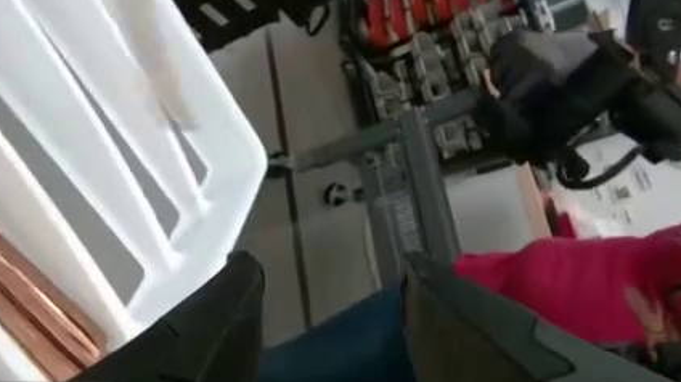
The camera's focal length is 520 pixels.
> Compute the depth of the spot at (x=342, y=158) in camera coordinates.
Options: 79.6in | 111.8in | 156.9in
79.6in
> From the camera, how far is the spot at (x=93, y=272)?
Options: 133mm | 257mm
257mm
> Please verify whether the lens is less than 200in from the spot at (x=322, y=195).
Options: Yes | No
Yes
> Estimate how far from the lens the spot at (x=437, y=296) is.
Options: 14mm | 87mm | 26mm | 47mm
87mm
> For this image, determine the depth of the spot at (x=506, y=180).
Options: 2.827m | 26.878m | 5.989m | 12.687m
2.827m
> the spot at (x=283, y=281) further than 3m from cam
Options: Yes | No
No
